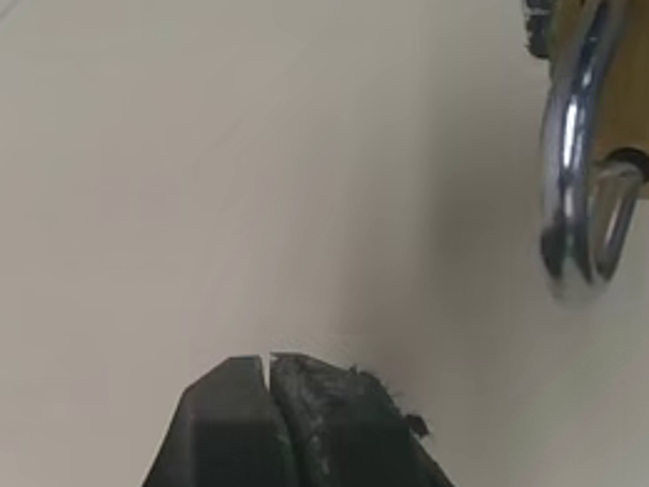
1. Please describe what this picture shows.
Dark, worn gripper fingers point in from the bottom edge over a plain pale surface, with a brass-coloured padlock with a silver shackle partly visible at the upper right.
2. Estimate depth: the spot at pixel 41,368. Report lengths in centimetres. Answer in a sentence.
From the lens, the spot at pixel 41,368 is about 26.5 cm away.
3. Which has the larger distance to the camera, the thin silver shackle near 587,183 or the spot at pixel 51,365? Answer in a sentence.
Of the thin silver shackle near 587,183 and the spot at pixel 51,365, the camera is farther from the spot at pixel 51,365.
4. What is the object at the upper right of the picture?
A padlock with a shiny metal shackle
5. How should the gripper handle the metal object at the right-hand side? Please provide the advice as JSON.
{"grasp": "close the fingers around the curved metal bar", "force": "firm but moderate", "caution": "the polished metal may slip, so confirm the hold before lifting"}
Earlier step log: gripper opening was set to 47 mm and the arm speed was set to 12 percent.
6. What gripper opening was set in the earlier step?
47 mm
